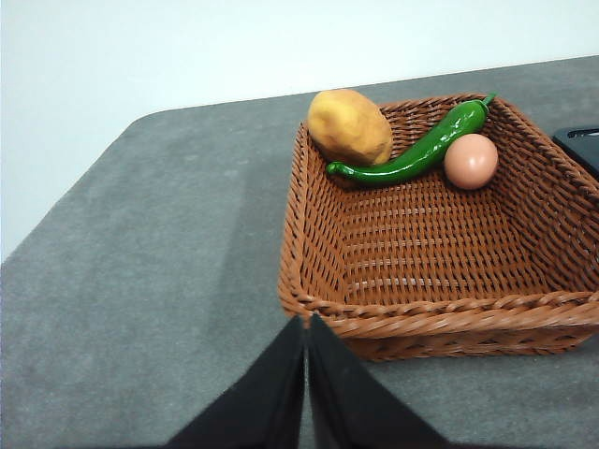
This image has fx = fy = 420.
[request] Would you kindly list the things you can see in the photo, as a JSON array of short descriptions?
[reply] ["brown woven basket", "green chilli pepper", "yellow-orange rounded object", "pinkish-brown egg-shaped object", "grey tabletop", "dark object at the right edge"]
[request] In this picture, how far from the camera is the egg at <472, 161> in cm? Just the number.
[reply] 34.7
[request] Can you estimate how far the egg at <472, 161> is from the wicker basket at <421, 313> in cm? Just the number.
[reply] 19.5
[request] Depth reading at the wicker basket at <421, 313> in cm? Just the number.
[reply] 19.5
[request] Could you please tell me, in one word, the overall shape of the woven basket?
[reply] Rectangular
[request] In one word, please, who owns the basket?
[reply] Unknown
